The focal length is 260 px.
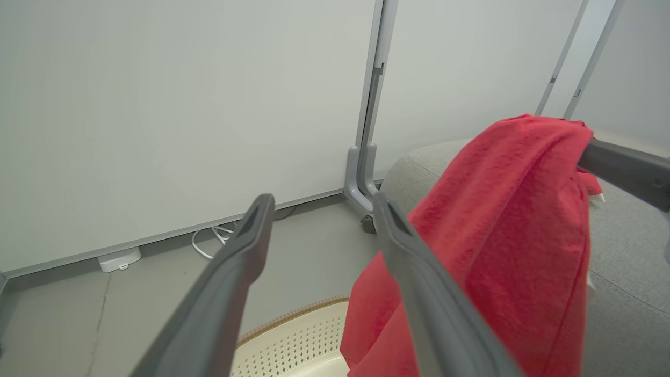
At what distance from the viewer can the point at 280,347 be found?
453 millimetres

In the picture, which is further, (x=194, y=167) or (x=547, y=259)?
(x=194, y=167)

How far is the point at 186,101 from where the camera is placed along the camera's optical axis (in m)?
0.561

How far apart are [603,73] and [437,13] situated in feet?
3.064

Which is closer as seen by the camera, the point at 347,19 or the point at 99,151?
the point at 99,151

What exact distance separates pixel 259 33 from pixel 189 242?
605 mm

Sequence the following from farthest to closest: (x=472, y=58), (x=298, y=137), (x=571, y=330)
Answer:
1. (x=472, y=58)
2. (x=298, y=137)
3. (x=571, y=330)

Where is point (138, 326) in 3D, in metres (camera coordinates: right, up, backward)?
(-0.422, -0.298, -0.546)

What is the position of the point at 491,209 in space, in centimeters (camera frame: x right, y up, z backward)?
(8.7, -1.2, -14.5)

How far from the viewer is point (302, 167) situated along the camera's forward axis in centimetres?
81.0

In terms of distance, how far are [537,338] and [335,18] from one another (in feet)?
2.348

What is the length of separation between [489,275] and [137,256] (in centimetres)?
83.1

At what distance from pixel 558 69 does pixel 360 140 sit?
3.727 ft

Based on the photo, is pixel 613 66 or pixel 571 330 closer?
pixel 571 330

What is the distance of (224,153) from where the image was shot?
0.660 m

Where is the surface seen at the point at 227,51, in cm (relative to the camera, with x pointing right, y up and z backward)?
(-23.4, 29.8, -55.2)

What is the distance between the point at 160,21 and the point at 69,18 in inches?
5.58

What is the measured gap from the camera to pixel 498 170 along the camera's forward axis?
0.151 m

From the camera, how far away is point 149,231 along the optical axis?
65.8 centimetres

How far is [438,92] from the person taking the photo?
94.2 centimetres

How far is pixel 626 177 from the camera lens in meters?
0.129

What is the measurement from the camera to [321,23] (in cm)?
62.5

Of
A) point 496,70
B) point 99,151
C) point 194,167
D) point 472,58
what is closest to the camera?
point 99,151
